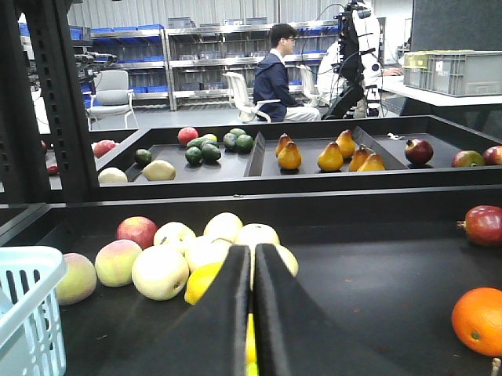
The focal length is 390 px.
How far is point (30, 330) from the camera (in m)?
0.389
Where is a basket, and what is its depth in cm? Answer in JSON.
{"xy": [32, 348], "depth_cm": 39.4}
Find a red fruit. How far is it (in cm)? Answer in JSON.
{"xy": [481, 225], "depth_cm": 68.6}
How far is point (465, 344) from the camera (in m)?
0.477
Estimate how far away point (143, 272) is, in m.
0.588
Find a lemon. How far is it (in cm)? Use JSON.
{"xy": [199, 281], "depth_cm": 56.5}
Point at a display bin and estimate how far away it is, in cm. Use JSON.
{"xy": [387, 264], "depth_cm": 67.8}
